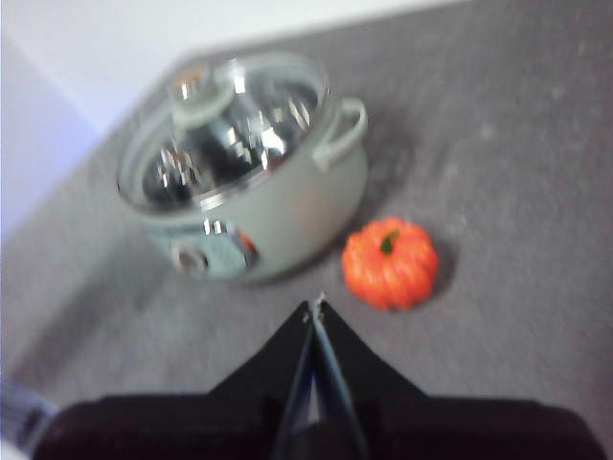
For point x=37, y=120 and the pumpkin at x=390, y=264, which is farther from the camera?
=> point x=37, y=120
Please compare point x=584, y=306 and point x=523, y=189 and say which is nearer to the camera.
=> point x=584, y=306
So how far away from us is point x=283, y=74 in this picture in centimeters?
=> 46.4
